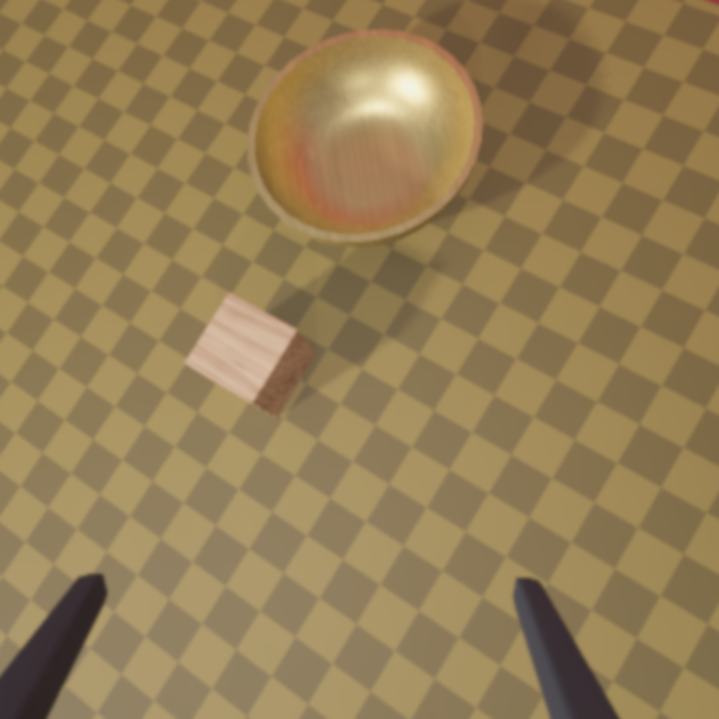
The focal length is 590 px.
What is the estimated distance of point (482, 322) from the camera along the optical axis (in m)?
0.231

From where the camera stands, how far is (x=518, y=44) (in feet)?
0.862

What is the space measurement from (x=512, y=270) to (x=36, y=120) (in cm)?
23.5

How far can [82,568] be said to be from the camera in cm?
22.8

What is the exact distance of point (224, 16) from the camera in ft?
0.958

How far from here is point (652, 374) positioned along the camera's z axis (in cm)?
21.6

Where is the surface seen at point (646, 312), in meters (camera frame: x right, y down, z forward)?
(0.106, -0.017, 0.223)

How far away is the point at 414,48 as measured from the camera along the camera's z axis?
240mm

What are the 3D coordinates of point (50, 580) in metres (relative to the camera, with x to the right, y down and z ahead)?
(-0.123, 0.089, 0.229)

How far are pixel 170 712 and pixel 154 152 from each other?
23.5cm

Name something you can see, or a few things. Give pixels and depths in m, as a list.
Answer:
- block [252,354]: 0.210 m
- bowl [364,138]: 0.257 m

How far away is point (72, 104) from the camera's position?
0.292 meters

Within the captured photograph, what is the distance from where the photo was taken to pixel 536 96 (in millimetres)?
255
